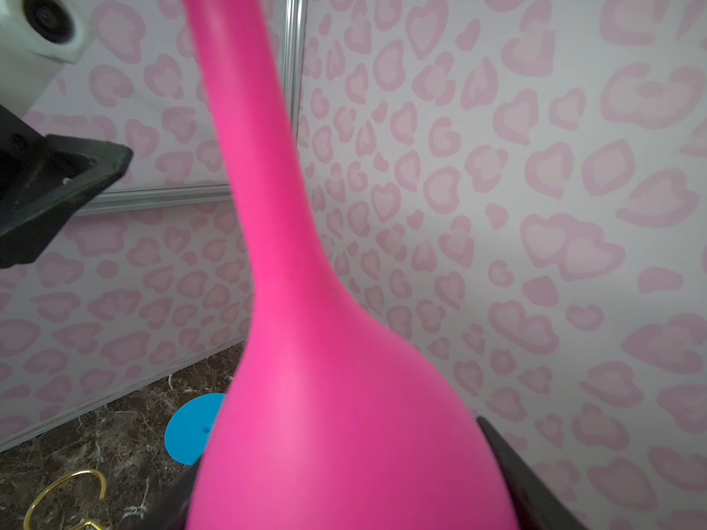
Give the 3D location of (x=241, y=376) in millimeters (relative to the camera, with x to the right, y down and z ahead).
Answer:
(-24, 23, 65)

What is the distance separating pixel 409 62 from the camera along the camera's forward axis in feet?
1.613

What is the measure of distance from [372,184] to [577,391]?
461 mm

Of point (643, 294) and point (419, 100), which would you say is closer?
point (643, 294)

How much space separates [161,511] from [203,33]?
10.3 cm

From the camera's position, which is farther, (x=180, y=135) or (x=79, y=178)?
(x=180, y=135)

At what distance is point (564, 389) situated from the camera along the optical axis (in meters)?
0.432

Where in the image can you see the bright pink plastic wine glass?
(301, 321)

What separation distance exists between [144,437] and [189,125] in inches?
22.54

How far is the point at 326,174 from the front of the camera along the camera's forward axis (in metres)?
0.674

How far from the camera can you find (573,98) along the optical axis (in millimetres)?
362

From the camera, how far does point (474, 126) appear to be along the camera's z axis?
44.7cm

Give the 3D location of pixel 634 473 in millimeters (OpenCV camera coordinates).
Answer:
(378, 263, 392)

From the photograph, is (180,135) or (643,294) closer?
(643,294)

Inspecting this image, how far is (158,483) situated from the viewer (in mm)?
71

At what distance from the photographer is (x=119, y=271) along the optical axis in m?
0.601

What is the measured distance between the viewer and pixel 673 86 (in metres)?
0.306

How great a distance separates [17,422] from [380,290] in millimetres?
754
